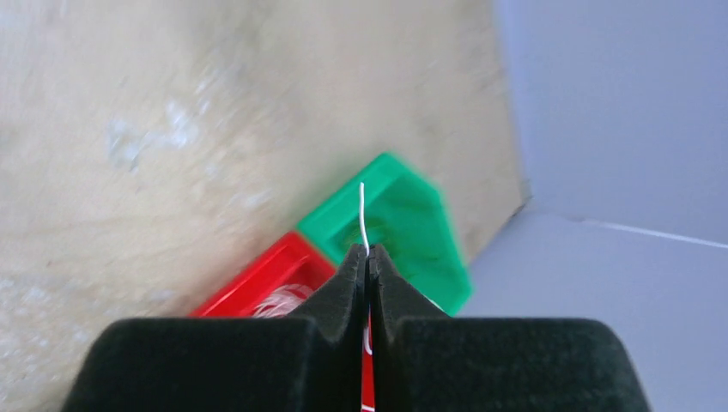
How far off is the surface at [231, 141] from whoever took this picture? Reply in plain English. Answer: The depth is 292 mm.
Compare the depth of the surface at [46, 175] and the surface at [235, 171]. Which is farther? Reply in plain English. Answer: I think the surface at [235, 171].
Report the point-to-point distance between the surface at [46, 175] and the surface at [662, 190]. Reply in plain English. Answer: About 659 mm apart.
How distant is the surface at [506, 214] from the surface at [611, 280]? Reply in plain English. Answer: They're about 174 mm apart.
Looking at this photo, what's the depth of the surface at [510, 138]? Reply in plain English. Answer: Maybe 570 mm.
